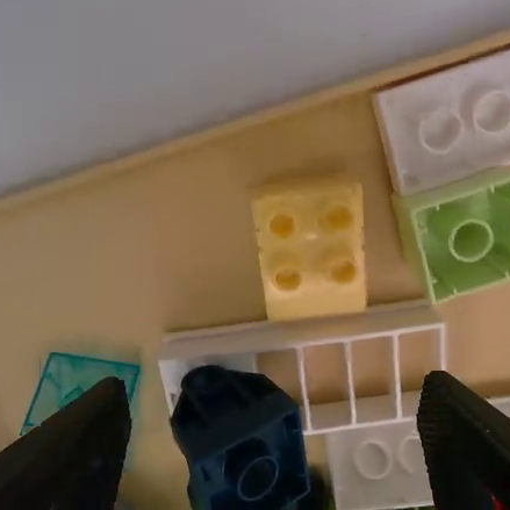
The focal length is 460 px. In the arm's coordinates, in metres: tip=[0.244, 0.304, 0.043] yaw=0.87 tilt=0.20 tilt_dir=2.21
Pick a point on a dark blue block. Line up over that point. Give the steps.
Dark blue block: at (246, 440)
Spot straight below the gripper: (267, 303)
Offset right in the picture ~ -0.007 m
Offset up in the picture ~ -0.031 m
Picture right, in the arm's axes = (cos(yaw), sin(yaw)) = (cos(0.87), sin(0.87)) = (0.645, 0.764)
Picture up, in the arm's axes = (-sin(yaw), cos(yaw)) = (-0.764, 0.645)
Move = offset right * picture right + offset up * picture up = -0.007 * (0.645, 0.764) + (-0.031) * (-0.764, 0.645) = (0.019, -0.025) m
Goal = tip + move = (0.244, 0.304) + (0.019, -0.025) = (0.263, 0.279) m
Distance to move = sqrt(0.019**2 + (-0.025)**2) = 0.031 m
Lined up to begin with (within 0.02 m)? 0.031 >= 0.02, so no
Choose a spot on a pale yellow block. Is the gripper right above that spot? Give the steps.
Pale yellow block: at (313, 249)
Spot straight below the gripper: (267, 303)
Offset right in the picture ~ 0.014 m
Offset up in the picture ~ 0.019 m
Picture right, in the arm's axes = (cos(yaw), sin(yaw)) = (cos(0.87), sin(0.87)) = (0.645, 0.764)
Picture up, in the arm's axes = (-sin(yaw), cos(yaw)) = (-0.764, 0.645)
Move = offset right * picture right + offset up * picture up = 0.014 * (0.645, 0.764) + 0.019 * (-0.764, 0.645) = (-0.005, 0.023) m
Goal = tip + move = (0.244, 0.304) + (-0.005, 0.023) = (0.239, 0.327) m
Distance to move = sqrt((-0.005)**2 + 0.023**2) = 0.024 m
Lined up (within 0.02 m)? 0.024 >= 0.02, so no
